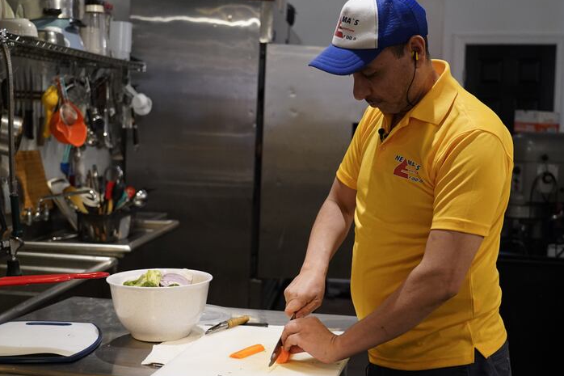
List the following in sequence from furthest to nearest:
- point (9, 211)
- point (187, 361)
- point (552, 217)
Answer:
1. point (552, 217)
2. point (9, 211)
3. point (187, 361)

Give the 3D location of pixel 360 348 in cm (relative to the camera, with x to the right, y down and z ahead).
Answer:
(15, 30, 130)

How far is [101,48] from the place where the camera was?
2953 mm

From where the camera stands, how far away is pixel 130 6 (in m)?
3.71

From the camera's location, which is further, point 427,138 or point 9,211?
point 9,211

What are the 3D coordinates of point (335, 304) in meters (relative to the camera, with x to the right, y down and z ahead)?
(0.39, 0.84, 4.96)

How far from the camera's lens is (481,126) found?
128 cm

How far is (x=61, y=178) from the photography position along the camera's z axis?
2.97 metres

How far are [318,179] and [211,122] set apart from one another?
2.17 feet

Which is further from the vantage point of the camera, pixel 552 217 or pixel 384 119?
pixel 552 217

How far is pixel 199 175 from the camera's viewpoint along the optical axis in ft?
12.3

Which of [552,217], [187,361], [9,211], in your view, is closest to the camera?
[187,361]

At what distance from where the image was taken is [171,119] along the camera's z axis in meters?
3.73

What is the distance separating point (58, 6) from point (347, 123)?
1720mm

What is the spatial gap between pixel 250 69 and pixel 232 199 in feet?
2.29

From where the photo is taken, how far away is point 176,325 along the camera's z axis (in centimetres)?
140

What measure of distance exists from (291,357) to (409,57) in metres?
0.64

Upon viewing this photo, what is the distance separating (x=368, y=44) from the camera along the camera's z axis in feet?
4.39

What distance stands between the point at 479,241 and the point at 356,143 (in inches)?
18.9

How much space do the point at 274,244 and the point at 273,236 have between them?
0.15 ft

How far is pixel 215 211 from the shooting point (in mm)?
3749

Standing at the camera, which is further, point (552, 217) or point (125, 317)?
point (552, 217)

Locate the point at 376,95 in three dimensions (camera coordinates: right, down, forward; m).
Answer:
(0.19, -0.19, 1.41)
